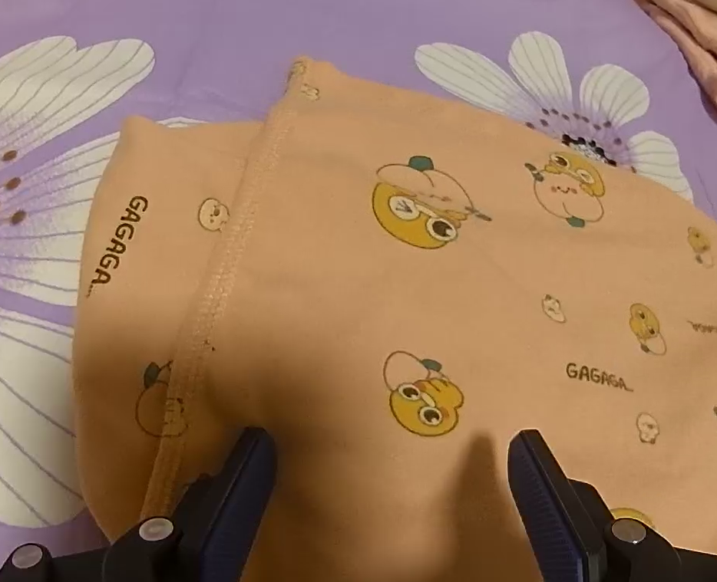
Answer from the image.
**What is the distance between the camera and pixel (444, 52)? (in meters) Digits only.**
0.260

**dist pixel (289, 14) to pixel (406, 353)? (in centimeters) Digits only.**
20.1

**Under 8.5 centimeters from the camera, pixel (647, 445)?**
No.

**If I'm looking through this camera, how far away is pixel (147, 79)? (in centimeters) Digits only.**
17.8

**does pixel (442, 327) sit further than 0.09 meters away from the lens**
Yes.

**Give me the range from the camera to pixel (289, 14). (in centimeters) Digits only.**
22.8

